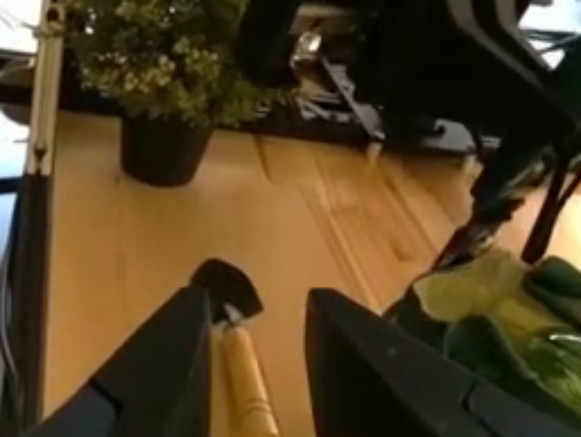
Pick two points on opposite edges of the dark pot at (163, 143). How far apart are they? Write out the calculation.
Actual size ≈ 6.7 cm
Edge pixels: (120, 145), (203, 160)
Size in pixels = √((203 − 120)² + (160 − 145)²) = 84 px
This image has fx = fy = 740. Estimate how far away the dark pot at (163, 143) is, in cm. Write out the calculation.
Depth = focal length × actual size ÷ size in pixels = 740 × 6.7 ÷ 84 = 59.0 cm
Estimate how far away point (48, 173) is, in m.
0.572
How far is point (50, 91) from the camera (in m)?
0.584
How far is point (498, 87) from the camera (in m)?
0.273
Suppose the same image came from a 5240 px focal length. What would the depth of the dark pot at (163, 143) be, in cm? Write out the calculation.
Depth = focal length × actual size ÷ size in pixels = 5240 × 6.7 ÷ 84 = 418.0 cm
